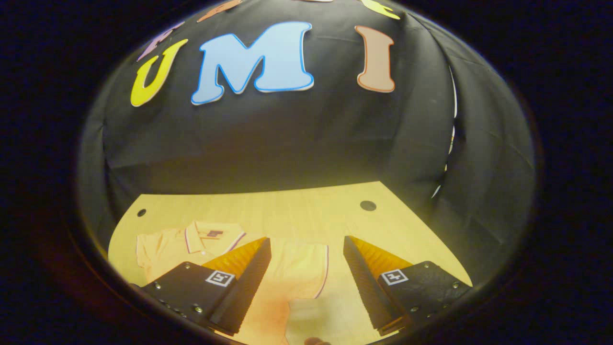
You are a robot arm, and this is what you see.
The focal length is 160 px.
Prompt: When you look at this photo, can you tell me which of the two, point 368,263 or point 392,195, is positioned farther away from the camera that took it?
Response: Point 392,195.

Prompt: Determine whether point 244,115 or point 405,183 is closer to the camera.
Response: Point 244,115.

Prompt: Point 279,248 or point 364,222: which one is nearer the camera?
Response: Point 279,248.

Prompt: Point 229,137 — depth? [centimetres] Roughly is fine. Say it as you would aloud.
Response: Forty centimetres.

Prompt: What distance is there between point 279,248 and point 368,263? [centimetres] Roughly is fine. Say it as you would aloud.
Response: Twenty-eight centimetres.

